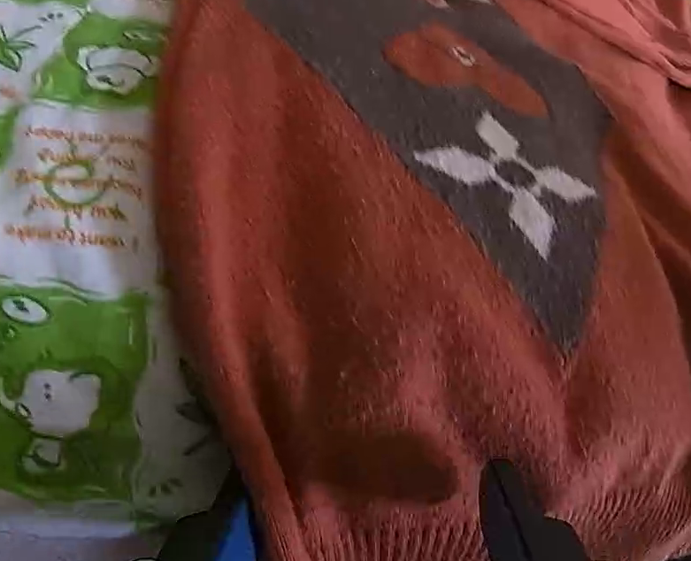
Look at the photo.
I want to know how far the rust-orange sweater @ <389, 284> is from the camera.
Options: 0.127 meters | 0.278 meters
0.127 meters
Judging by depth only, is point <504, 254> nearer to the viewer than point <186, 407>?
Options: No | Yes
No
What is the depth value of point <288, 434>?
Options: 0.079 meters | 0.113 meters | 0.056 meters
0.113 meters
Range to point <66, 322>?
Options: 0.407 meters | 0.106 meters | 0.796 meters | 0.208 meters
0.106 meters
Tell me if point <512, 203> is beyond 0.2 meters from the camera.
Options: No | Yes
No
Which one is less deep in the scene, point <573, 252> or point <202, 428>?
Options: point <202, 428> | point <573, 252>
point <202, 428>
